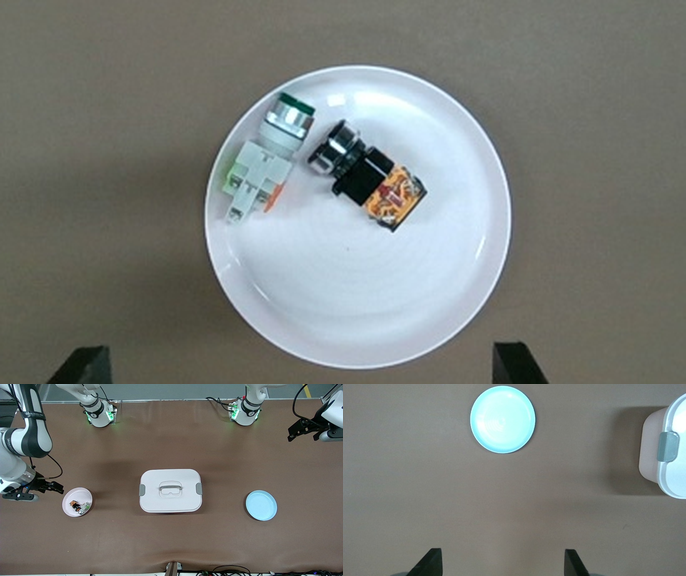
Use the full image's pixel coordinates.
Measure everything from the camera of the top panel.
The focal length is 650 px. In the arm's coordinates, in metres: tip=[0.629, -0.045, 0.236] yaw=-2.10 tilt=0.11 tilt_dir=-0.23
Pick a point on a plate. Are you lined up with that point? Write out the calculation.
Plate: pixel (357, 303)
Going straight down, the gripper lands at: (336, 212)
Error right in the image ≈ 0.012 m
Error up in the image ≈ -0.059 m
Image right, in the arm's axes = (cos(yaw), sin(yaw)) = (cos(-2.10), sin(-2.10)) = (-0.505, -0.863)
Image up, in the arm's axes = (-sin(yaw), cos(yaw)) = (0.863, -0.505)
Move = error right × image right + error up × image up = 0.012 × (-0.505, -0.863) + (-0.059) × (0.863, -0.505) = (-0.057, 0.019) m
Target = tip + move = (0.629, -0.045) + (-0.057, 0.019) = (0.572, -0.026) m
Length of the move = √((-0.057)² + 0.019²) = 0.060 m
Lined up (within 0.02 m)? 0.060 ≥ 0.02, so no
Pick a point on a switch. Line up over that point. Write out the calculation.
Switch: pixel (371, 180)
Going straight down, the gripper lands at: (336, 212)
Error right in the image ≈ 0.022 m
Error up in the image ≈ 0.022 m
Image right, in the arm's axes = (cos(yaw), sin(yaw)) = (cos(-2.10), sin(-2.10)) = (-0.505, -0.863)
Image up, in the arm's axes = (-sin(yaw), cos(yaw)) = (0.863, -0.505)
Move = error right × image right + error up × image up = 0.022 × (-0.505, -0.863) + 0.022 × (0.863, -0.505) = (0.008, -0.030) m
Target = tip + move = (0.629, -0.045) + (0.008, -0.030) = (0.637, -0.075) m
Length of the move = √(0.008² + (-0.030)²) = 0.031 m
Lined up before the move (within 0.02 m)? 0.031 ≥ 0.02, so no
